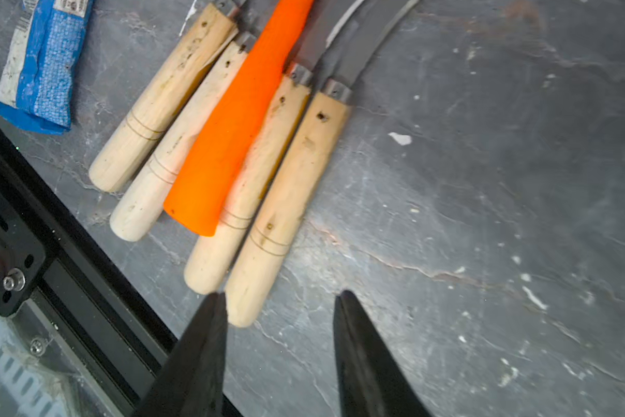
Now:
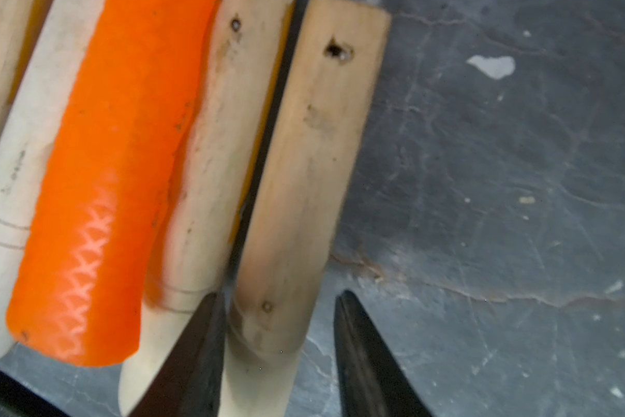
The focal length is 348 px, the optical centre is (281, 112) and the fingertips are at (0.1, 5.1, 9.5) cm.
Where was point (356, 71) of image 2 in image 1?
[328, 126]
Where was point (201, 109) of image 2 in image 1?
[260, 131]
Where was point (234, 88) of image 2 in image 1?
[276, 125]
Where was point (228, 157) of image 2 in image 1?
[267, 155]
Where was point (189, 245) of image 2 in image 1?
[241, 192]
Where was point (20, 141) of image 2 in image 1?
[180, 132]
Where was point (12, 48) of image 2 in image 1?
[183, 91]
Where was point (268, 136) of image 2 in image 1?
[287, 148]
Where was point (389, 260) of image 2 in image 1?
[342, 233]
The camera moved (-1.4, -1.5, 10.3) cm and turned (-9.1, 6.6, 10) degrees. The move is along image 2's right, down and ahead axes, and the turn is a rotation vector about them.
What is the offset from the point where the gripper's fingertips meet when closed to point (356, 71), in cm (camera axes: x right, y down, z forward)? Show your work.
In image 1: (328, 126)
Lens distortion: small
Corrected for the turn = (328, 126) rotated by (9.1, -6.6, -10) degrees = (285, 66)
Shift in x = 285 - 356 = -71 px
Pixels from centre = 285 - 281 = 4 px
Depth = (focal length · move right - pixels from centre · move ahead) / shift = (348 · (-1.4) - 4 · 10.3) / (-71) = (-487.2 - 41.2) / (-71) = -528.4 / (-71) = 7.4 cm
Right of the camera = (x - centre x) · depth / focal length = (356 - 281) · 7.4 / 348 = 1.6 cm
Down from the camera = (y - centre y) · depth / focal length = (71 - 112) · 7.4 / 348 = -0.9 cm
Offset = (right, down, depth) - fingertips = (1.6, -0.9, 7.4) - (0.1, 5.1, 9.5) = (1.5, -6.0, -2.1) cm
Would closing now pinch that exact spot? no
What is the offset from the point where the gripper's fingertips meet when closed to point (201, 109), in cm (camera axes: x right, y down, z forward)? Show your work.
In image 1: (260, 131)
Lens distortion: small, but non-square pixels can throw off triangulation
Depth by eye ≈ 8.2 cm
Right of the camera = (x - centre x) · depth / focal length = (201 - 281) · 8.2 / 348 = -1.9 cm
Down from the camera = (y - centre y) · depth / focal length = (109 - 112) · 8.2 / 348 = -0.1 cm
Offset = (right, down, depth) - fingertips = (-1.9, -0.1, 8.2) - (0.1, 5.1, 9.5) = (-2.0, -5.2, -1.3) cm
Would closing now pinch that exact spot? no
